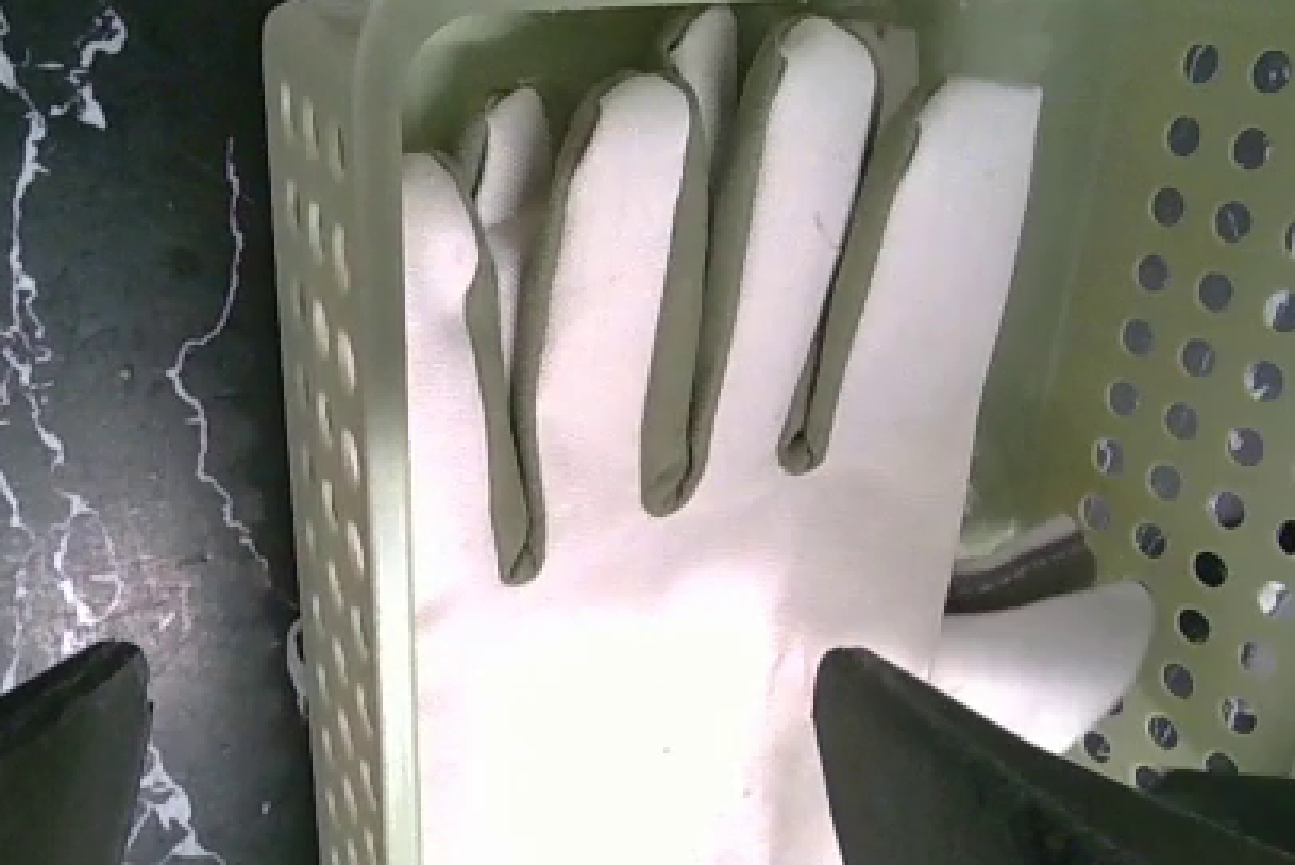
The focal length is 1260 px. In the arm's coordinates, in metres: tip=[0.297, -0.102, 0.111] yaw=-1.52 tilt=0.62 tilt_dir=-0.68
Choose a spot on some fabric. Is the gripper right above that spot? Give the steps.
Fabric: pixel (633, 592)
Going straight down, the gripper lands at: (366, 542)
Gap right in the picture: about 0.070 m
Gap up in the picture: about -0.042 m
Picture right, in the arm's axes = (cos(yaw), sin(yaw)) = (cos(-1.52), sin(-1.52)) = (0.051, -0.999)
Picture up, in the arm's axes = (-sin(yaw), cos(yaw)) = (0.999, 0.051)
Move = gap right * picture right + gap up * picture up = 0.070 * (0.051, -0.999) + (-0.042) * (0.999, 0.051) = (-0.038, -0.072) m
New position = tip + move = (0.297, -0.102) + (-0.038, -0.072) = (0.259, -0.174) m
Length of the move = sqrt((-0.038)^2 + (-0.072)^2) = 0.081 m
Lined up (within 0.02 m)? 0.081 >= 0.02, so no
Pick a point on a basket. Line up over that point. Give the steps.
Basket: pixel (1287, 129)
Going straight down, the gripper lands at: (366, 542)
Gap right in the picture: about 0.196 m
Gap up in the picture: about 0.047 m
Picture right, in the arm's axes = (cos(yaw), sin(yaw)) = (cos(-1.52), sin(-1.52)) = (0.051, -0.999)
Picture up, in the arm's axes = (-sin(yaw), cos(yaw)) = (0.999, 0.051)
Move = gap right * picture right + gap up * picture up = 0.196 * (0.051, -0.999) + 0.047 * (0.999, 0.051) = (0.057, -0.193) m
New position = tip + move = (0.297, -0.102) + (0.057, -0.193) = (0.354, -0.295) m
Length of the move = sqrt(0.057^2 + (-0.193)^2) = 0.201 m
Already lined up (within 0.02 m)? 0.201 >= 0.02, so no
